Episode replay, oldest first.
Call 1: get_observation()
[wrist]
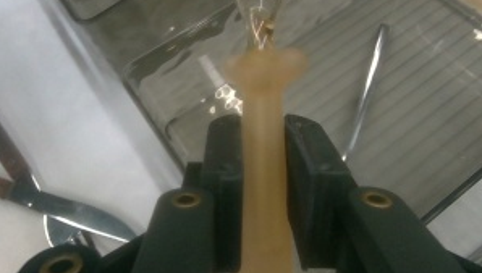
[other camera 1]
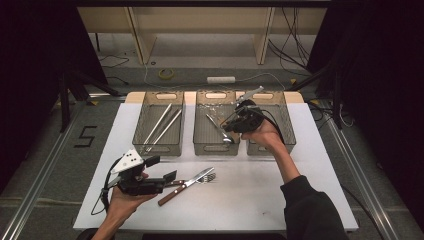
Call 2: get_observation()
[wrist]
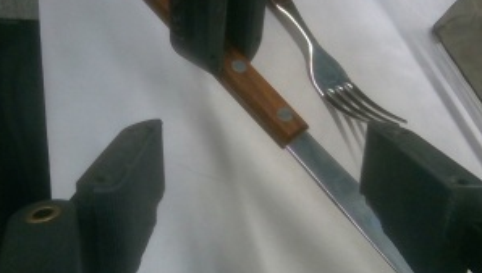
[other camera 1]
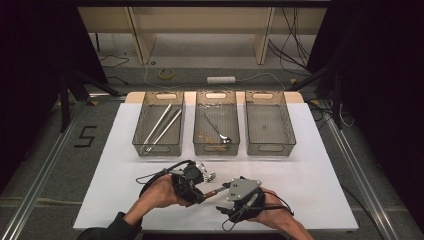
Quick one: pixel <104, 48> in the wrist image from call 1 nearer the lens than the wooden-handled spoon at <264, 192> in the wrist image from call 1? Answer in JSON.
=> {"answer": false}
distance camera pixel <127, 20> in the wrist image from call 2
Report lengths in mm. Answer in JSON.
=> {"answer_mm": 195}
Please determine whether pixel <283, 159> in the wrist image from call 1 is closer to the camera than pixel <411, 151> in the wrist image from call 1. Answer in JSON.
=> {"answer": true}
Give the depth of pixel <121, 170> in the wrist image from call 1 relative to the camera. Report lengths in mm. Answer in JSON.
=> {"answer_mm": 251}
